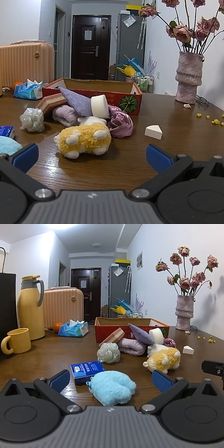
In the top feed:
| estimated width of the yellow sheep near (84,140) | 10.4 cm. |
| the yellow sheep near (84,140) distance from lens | 29.1 cm. |
